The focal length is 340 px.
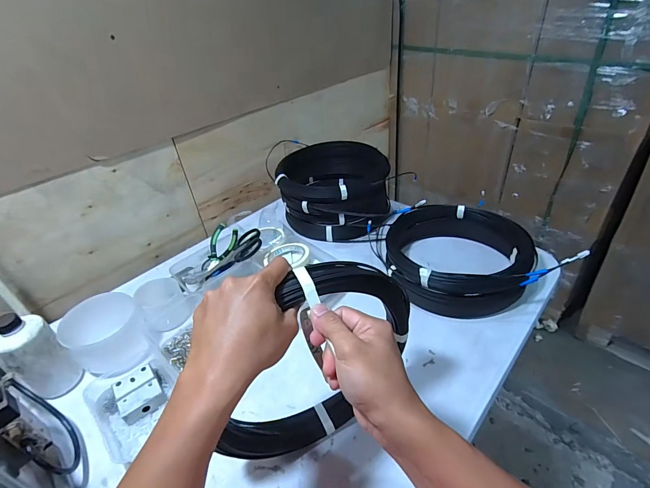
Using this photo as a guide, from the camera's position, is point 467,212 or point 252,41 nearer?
point 467,212

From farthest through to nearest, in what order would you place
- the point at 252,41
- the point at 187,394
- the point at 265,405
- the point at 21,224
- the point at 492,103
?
the point at 492,103 → the point at 252,41 → the point at 21,224 → the point at 265,405 → the point at 187,394

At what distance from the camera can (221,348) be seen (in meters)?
0.281

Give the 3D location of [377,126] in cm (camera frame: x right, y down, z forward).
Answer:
(23.1, -52.2, 150.6)

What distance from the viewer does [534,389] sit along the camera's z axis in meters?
1.220

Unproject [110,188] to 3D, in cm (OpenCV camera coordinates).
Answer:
(-52.0, -13.3, 82.1)

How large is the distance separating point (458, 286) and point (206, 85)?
31.72 inches

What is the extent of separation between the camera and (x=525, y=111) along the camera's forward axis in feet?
3.708

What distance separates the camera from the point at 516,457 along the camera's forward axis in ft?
3.510

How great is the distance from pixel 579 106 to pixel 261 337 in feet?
3.974

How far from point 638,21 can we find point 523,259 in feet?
2.472

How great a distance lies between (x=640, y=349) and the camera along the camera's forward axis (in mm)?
1227

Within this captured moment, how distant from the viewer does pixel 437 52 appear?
1238 mm

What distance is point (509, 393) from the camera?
122.4 centimetres

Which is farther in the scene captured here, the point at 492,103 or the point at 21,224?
the point at 492,103

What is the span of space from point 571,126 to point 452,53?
46.5 centimetres

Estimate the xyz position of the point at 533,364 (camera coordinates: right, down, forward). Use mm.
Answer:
(791, 455, 1284)

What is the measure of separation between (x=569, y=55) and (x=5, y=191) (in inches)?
57.07

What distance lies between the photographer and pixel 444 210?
813 millimetres

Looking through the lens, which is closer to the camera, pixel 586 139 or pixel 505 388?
pixel 586 139

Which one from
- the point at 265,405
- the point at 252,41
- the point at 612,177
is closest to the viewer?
the point at 265,405

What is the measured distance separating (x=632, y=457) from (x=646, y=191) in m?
0.798

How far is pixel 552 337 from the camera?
4.563ft
